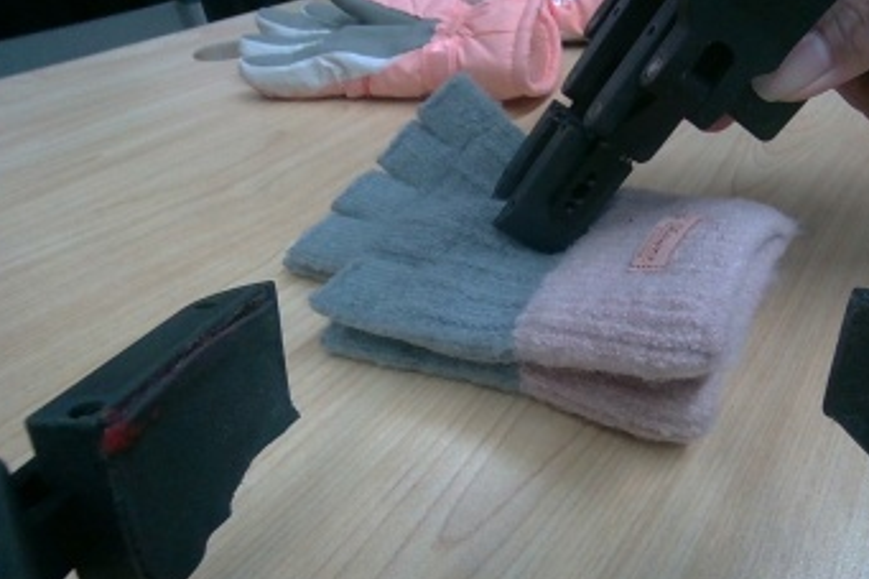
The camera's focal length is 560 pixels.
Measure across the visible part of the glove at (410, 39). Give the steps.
True size ≈ 20.3 cm
Edge pixels: (243, 39), (559, 39)
Size in pixels = 559 − 243 = 316 px
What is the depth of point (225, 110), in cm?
33.0
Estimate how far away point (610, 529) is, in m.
0.129
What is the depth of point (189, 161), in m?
0.281
